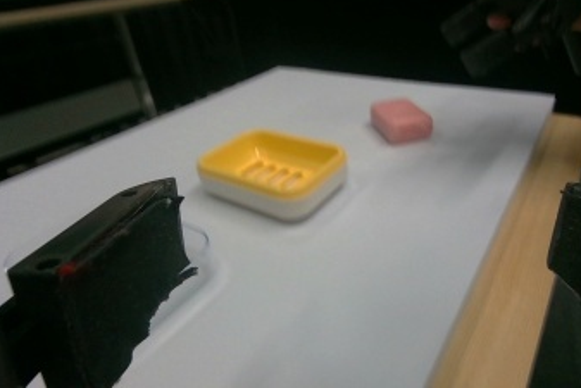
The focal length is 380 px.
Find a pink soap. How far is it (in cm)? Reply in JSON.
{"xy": [400, 121], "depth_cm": 42.5}
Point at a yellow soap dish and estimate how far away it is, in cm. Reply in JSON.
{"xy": [273, 171], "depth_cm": 38.4}
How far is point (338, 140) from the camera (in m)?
0.459
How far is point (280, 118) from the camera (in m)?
0.535
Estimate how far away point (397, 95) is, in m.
0.576
